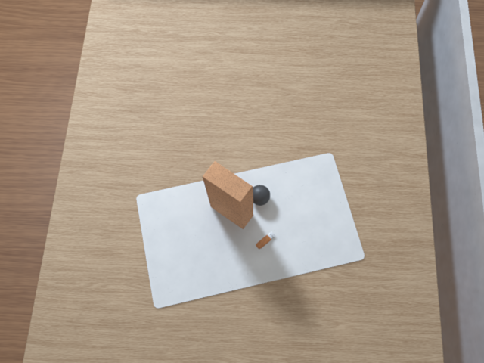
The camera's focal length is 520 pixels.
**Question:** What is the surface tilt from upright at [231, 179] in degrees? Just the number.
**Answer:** 90

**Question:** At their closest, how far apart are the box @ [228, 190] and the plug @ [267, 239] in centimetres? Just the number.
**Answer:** 4.4

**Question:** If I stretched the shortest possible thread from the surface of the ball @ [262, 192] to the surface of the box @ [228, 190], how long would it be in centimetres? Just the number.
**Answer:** 1.8

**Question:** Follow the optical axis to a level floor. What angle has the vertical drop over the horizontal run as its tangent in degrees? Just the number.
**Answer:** 69

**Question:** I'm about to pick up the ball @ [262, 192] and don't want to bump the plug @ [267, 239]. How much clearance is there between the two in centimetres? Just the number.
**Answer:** 6.1

